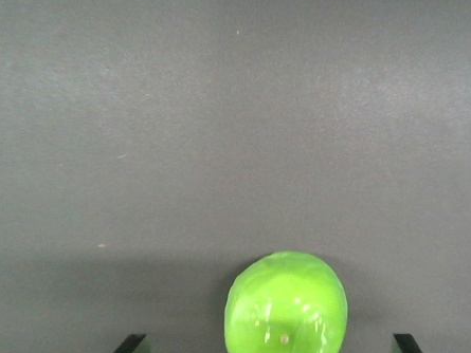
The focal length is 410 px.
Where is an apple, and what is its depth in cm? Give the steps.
Location: (285, 319)
Edges: (224, 319), (347, 319)
Apparent size = 347 - 224 = 123 px
True size ≈ 6.9 cm
Depth = focal length * true size / apparent size = 410 * 6.9 / 123 = 23.0 cm
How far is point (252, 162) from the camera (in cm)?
27.7
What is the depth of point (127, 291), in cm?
28.2
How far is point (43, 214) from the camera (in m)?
0.279
